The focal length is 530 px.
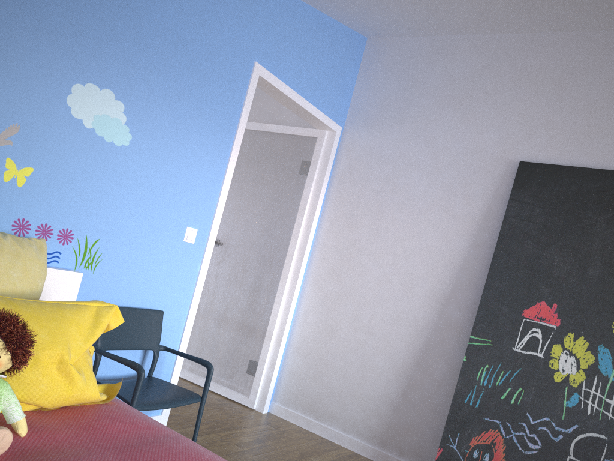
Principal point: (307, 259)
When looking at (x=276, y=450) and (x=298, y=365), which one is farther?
(x=298, y=365)

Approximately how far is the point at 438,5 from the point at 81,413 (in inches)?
108

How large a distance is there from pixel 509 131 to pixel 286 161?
1.57 m

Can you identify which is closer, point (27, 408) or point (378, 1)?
point (27, 408)

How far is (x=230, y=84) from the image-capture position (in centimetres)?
288

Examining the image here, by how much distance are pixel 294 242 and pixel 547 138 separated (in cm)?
176

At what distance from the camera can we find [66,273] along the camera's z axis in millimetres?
2221

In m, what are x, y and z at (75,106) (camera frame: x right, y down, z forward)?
(-0.96, -0.63, 2.19)

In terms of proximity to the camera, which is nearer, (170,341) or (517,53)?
(170,341)

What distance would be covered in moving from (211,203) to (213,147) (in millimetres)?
307

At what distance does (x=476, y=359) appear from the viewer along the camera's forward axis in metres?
3.00

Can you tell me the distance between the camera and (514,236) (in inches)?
121

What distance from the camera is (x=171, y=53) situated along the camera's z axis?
2.53m

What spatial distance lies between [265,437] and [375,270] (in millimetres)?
1288

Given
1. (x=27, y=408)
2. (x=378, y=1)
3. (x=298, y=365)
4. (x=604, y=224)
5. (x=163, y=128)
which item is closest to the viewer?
(x=27, y=408)

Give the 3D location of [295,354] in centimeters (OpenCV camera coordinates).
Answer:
(-8, 68, 381)

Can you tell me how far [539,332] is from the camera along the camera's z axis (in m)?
2.87

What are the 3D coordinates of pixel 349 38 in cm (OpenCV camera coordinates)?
(30, -155, 372)

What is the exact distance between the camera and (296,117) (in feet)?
13.6

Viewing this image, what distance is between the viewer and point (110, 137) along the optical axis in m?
2.35

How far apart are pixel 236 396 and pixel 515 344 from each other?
1986 millimetres

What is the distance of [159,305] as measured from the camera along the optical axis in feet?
9.14

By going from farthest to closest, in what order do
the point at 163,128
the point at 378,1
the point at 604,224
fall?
the point at 378,1, the point at 604,224, the point at 163,128
